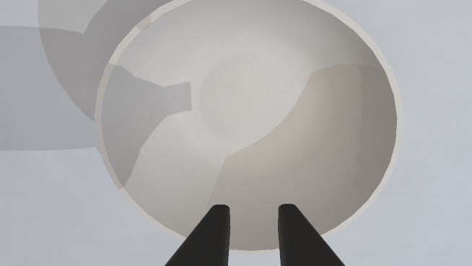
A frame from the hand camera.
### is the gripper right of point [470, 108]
Nope.

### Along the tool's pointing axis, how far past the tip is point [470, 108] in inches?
Approximately 3.9in.

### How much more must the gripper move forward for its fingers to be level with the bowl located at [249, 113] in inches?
Approximately 3.9in.

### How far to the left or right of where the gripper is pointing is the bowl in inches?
0.1in to the left.

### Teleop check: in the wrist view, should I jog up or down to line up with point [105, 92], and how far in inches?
0.7in up.

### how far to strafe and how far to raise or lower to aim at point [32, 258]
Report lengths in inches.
6.2in to the left, 5.0in down.

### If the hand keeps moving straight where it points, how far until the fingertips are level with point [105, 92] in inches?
Approximately 2.4in.

